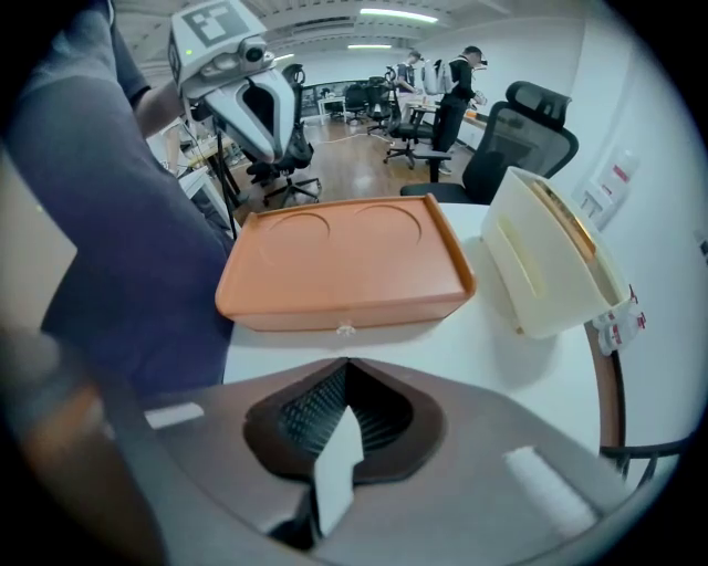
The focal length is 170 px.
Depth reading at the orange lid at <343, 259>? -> 159 mm.
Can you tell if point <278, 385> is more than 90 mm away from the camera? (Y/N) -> N.
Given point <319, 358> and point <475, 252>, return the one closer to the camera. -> Point <319, 358>.
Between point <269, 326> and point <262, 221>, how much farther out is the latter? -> 27 mm.
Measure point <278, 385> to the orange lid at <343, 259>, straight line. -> 120 mm.
